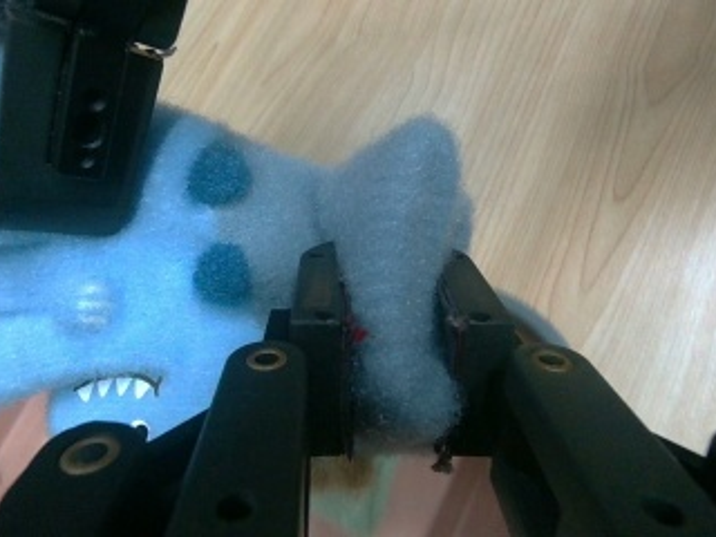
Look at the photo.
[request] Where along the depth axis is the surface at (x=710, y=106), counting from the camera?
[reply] roughly 246 millimeters
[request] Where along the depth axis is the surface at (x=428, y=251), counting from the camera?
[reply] roughly 92 millimeters
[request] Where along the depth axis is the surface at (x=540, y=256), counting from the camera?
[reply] roughly 238 millimeters
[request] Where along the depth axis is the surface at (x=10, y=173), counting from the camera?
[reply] roughly 82 millimeters
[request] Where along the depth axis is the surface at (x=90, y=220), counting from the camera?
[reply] roughly 98 millimeters
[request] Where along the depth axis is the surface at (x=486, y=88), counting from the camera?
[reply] roughly 280 millimeters
